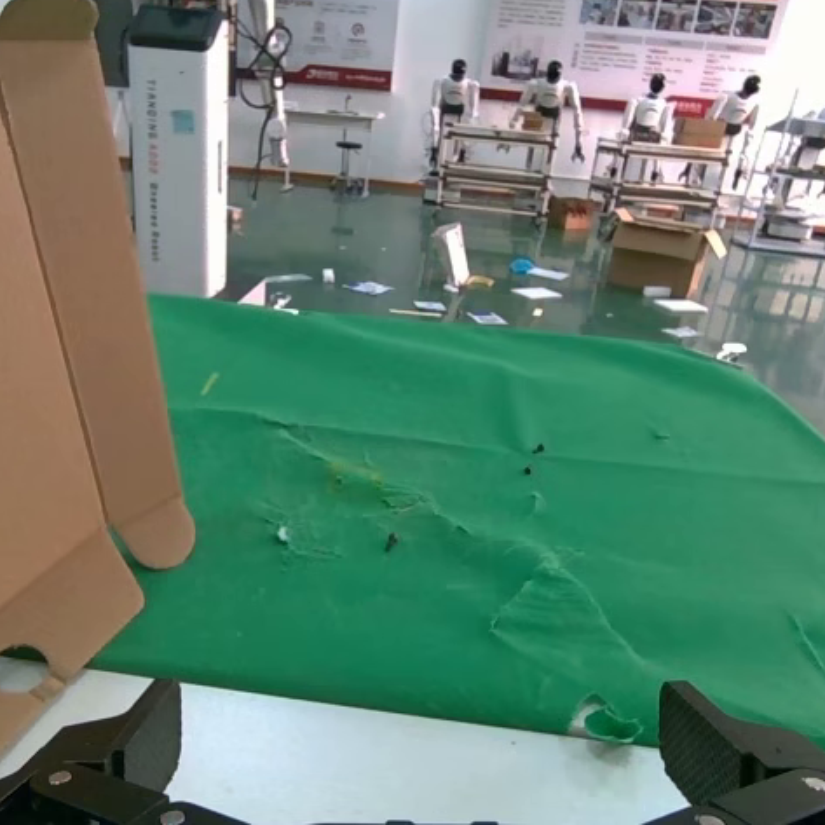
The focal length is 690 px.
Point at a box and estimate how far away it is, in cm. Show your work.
Location: (654, 253)
Opposite edges: (613, 247), (702, 263)
Size in the image = √((702 − 613)² + (263 − 247)²) = 90 px
Physical size ≈ 55.0 cm
Depth = focal length × physical size / size in the image = 690 × 55.0 / 90 = 421.7 cm
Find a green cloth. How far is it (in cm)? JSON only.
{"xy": [686, 536], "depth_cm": 44.2}
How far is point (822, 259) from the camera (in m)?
4.965
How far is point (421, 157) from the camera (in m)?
6.571
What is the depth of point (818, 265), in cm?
492.5
